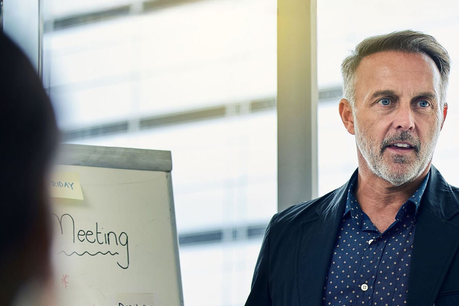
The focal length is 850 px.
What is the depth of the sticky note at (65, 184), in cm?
266.4
